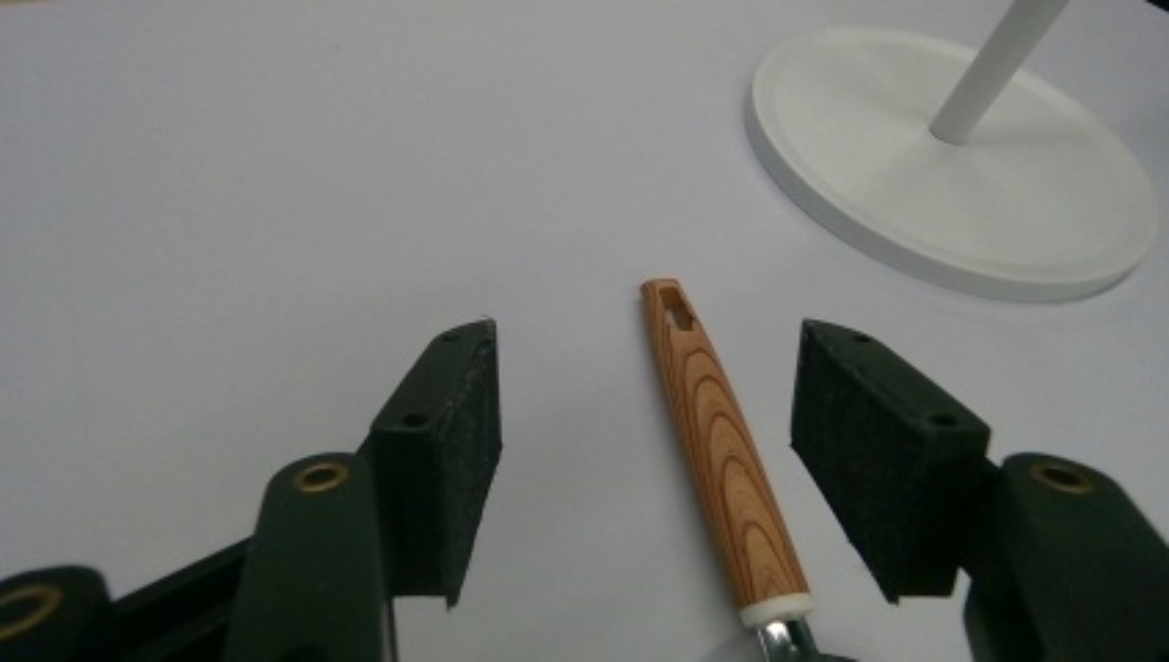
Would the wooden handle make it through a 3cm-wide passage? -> Yes
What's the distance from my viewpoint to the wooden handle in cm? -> 16.5cm
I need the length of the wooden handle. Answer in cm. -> 11.7cm
